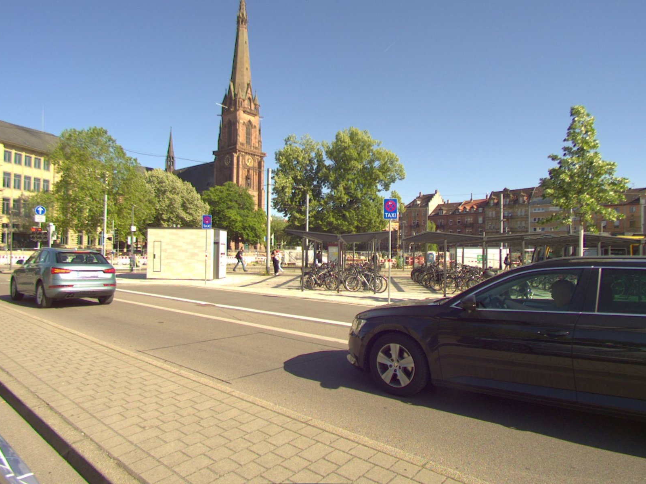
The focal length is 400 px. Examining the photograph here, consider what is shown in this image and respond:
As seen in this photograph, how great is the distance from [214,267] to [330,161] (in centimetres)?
4576

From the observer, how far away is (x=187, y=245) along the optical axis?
2198cm

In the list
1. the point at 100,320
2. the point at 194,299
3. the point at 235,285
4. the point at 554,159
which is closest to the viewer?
the point at 100,320

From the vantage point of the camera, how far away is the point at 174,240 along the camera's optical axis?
2206cm

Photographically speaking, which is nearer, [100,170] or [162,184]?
[100,170]

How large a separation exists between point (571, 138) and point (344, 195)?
4775 cm

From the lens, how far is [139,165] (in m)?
66.0

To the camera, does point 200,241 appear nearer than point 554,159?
No

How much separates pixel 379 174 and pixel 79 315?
168 feet

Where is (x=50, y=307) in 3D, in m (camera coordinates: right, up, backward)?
(-6.90, -1.62, -10.00)

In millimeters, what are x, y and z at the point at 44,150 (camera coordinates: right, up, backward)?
(-52925, 16843, -74875)

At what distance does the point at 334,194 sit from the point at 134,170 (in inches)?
1349

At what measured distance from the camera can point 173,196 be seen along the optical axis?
73.1 meters

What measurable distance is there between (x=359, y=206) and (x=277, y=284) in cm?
4418

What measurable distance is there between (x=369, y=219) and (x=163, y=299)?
153 ft

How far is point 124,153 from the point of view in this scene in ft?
209

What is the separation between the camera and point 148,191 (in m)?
65.3

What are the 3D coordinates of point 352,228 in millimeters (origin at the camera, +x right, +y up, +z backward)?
(4043, 1915, -57030)

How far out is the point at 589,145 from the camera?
37.8 ft

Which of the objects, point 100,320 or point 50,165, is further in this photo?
point 50,165

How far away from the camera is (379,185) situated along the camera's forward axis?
200 ft

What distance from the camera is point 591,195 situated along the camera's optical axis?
10.9 m

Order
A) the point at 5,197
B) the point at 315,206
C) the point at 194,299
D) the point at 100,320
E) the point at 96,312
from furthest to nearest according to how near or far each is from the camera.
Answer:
the point at 5,197
the point at 315,206
the point at 194,299
the point at 96,312
the point at 100,320
